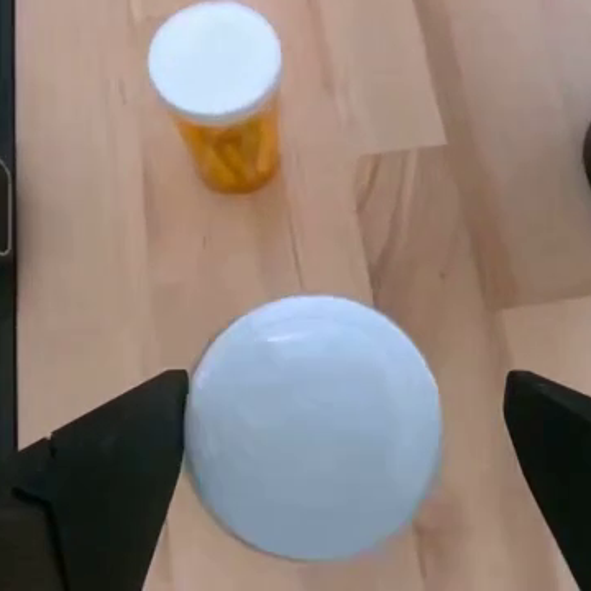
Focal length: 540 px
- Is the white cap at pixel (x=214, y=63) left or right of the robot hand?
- left
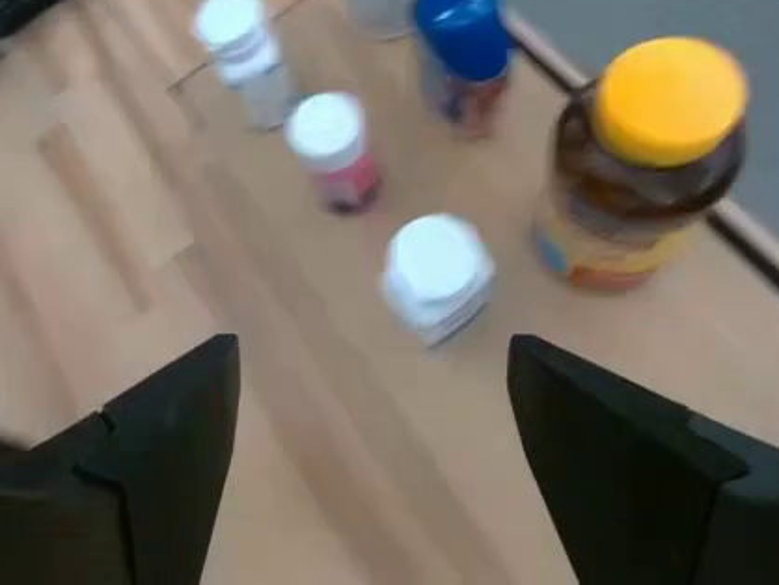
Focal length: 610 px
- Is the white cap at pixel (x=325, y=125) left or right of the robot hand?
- left
